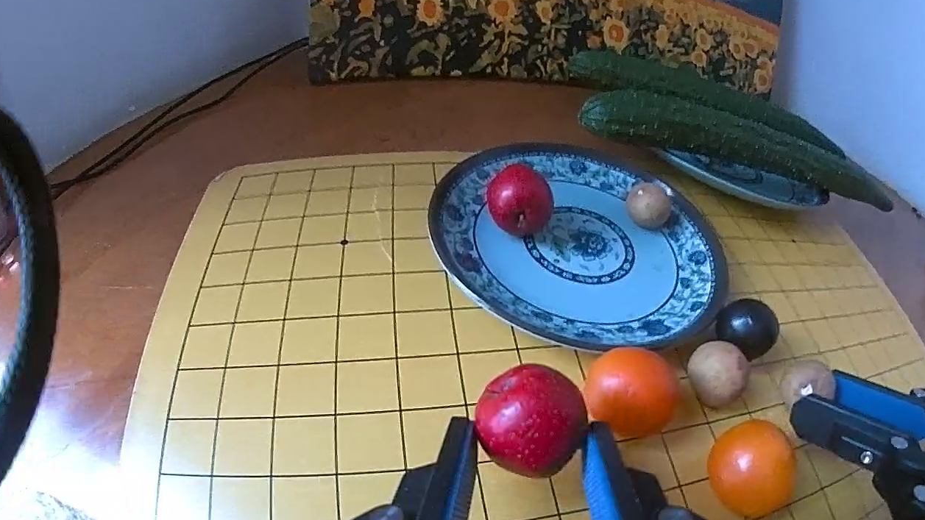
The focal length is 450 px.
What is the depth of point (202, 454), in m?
0.124
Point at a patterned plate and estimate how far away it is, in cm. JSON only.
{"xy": [699, 285], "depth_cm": 20.8}
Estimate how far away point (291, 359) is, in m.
0.157
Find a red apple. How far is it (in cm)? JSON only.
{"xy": [531, 430], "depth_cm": 10.7}
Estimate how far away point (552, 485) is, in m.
0.144
